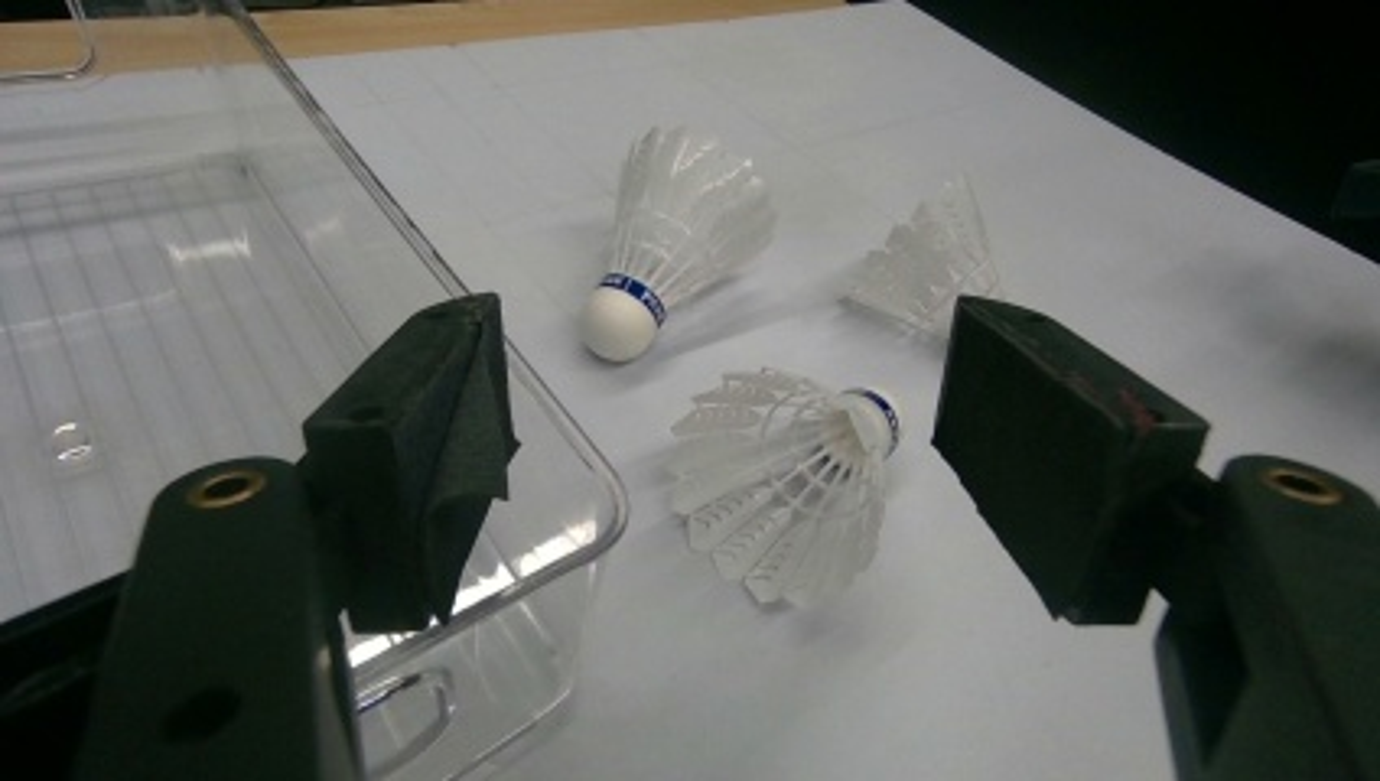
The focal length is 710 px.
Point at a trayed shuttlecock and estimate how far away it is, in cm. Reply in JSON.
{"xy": [932, 268], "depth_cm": 25.9}
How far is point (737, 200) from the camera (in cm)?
24.6
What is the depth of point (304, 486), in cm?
7.2
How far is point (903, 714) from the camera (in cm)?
17.9
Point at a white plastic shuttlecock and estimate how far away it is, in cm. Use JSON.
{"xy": [691, 219], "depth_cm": 24.1}
